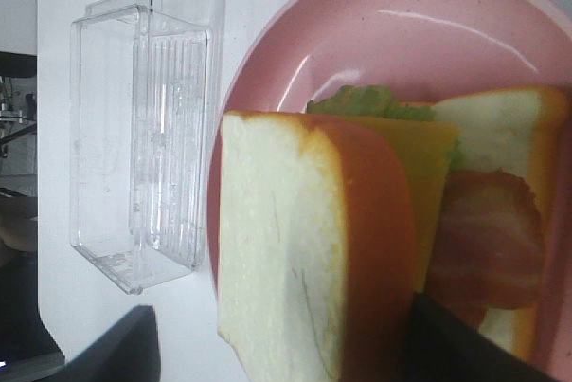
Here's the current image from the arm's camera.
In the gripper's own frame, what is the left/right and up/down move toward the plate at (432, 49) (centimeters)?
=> right: 6.7, up: 6.4
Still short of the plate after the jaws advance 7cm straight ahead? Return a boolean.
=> True
